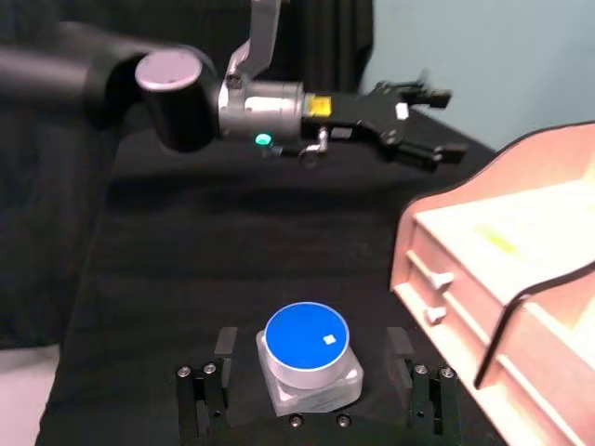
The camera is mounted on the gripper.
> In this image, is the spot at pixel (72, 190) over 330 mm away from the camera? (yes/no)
Yes
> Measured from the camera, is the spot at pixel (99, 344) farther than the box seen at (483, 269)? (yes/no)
Yes
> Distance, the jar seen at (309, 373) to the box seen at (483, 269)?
approx 13.0 cm
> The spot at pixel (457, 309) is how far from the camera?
That's 25.9 cm.
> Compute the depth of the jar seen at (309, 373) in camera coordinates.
About 21.5 cm from the camera.
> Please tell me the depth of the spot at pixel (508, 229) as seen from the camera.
It's about 27.0 cm away.
